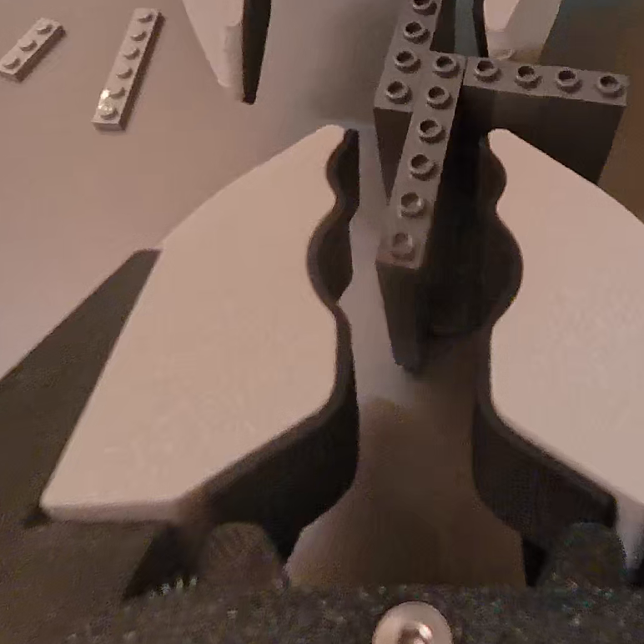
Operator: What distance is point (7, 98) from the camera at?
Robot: 0.219 m or so.
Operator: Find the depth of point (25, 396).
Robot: About 0.080 m.
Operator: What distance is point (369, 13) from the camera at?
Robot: 0.211 m, roughly.
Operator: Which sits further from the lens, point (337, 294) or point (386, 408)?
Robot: That's point (386, 408).
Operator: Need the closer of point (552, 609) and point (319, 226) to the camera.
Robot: The nearer one is point (552, 609).
